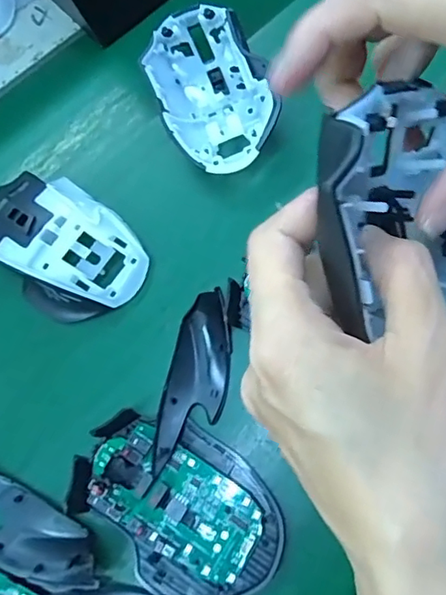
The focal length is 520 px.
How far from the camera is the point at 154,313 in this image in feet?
1.113

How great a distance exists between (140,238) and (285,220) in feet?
0.644

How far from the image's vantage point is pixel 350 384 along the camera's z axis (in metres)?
0.141

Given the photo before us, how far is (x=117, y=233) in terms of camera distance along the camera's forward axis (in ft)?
1.105

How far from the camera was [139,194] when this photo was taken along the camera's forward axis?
0.360 metres

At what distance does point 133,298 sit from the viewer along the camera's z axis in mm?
342

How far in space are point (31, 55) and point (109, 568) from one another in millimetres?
344

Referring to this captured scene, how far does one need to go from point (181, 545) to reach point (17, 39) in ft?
1.204

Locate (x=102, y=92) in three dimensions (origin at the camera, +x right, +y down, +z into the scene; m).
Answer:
(-0.082, -0.152, 0.385)

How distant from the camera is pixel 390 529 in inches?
5.44

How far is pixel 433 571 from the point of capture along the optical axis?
134 millimetres

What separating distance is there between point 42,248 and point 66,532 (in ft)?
0.509

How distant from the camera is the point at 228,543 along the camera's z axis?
29.3 centimetres

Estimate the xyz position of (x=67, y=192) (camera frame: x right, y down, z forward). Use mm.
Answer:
(-91, -69, 344)

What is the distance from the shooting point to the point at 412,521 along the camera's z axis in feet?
0.446

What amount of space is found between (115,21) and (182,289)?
0.657 ft

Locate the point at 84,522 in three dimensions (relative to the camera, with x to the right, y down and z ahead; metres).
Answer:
(-0.067, 0.115, 0.317)
